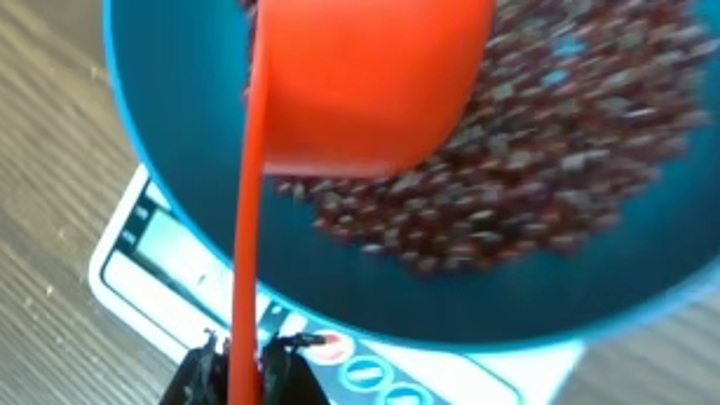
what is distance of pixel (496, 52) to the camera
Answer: ~21.0 cm.
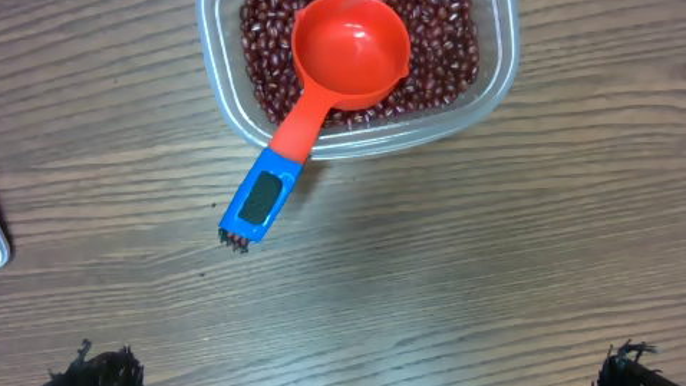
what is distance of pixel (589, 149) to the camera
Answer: ~31.3 cm.
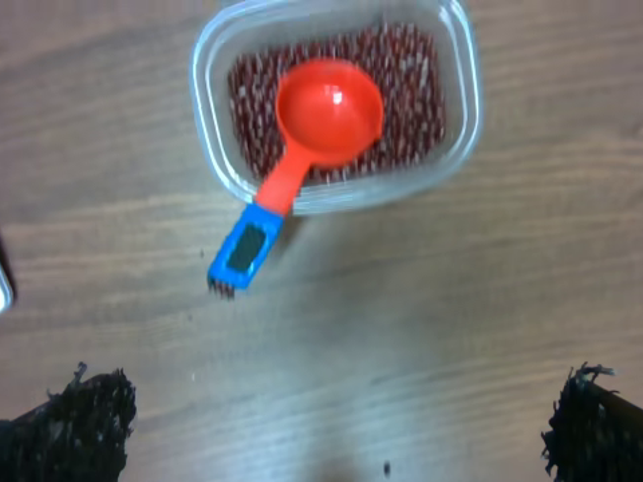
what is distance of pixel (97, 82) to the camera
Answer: ~31.2 cm.
